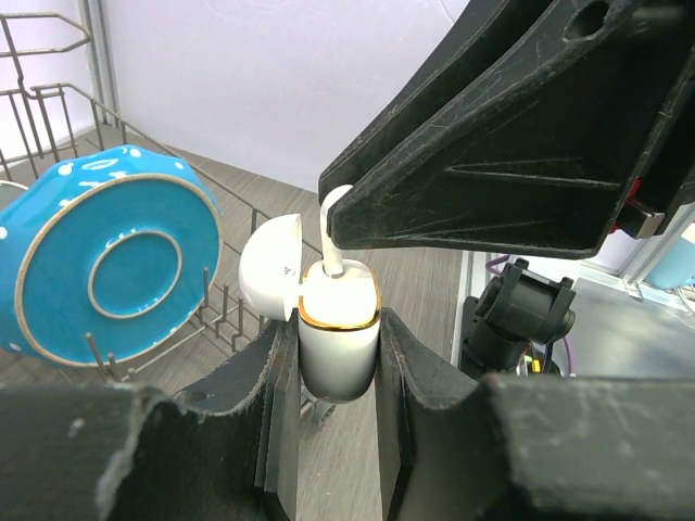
Report the depth value at the spot at pixel (590,96). (Unit: metres) Tell me briefly.
0.108 m or so.
Which is at less depth: the spot at pixel (356,77) or the spot at pixel (21,210)? Tell me briefly.
Closer: the spot at pixel (21,210)
how far away is the spot at pixel (317,142) from the camera in this shot
(Unit: metres) Answer in a sentence.
It's 0.758 m away.
Is the spot at pixel (331,416) nearer to the point the photo was taken from than the spot at pixel (421,208)?
no
